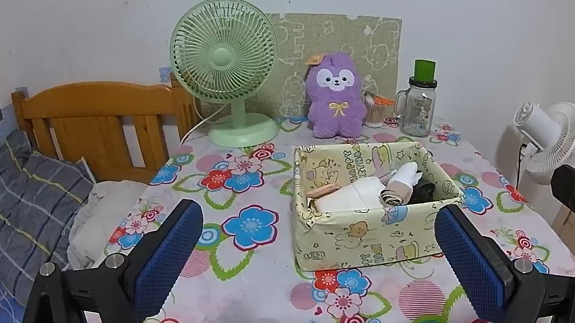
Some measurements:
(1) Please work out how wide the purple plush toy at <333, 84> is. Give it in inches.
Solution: I'd estimate 4.8 in.
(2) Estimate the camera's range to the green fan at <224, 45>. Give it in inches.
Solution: That's 18.9 in.
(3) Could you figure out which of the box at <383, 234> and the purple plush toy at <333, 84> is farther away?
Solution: I'd go with the purple plush toy.
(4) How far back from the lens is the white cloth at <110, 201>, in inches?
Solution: The camera is 19.8 in from the white cloth at <110, 201>.
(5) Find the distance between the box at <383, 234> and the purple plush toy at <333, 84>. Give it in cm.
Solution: Somewhere around 43.0 cm.
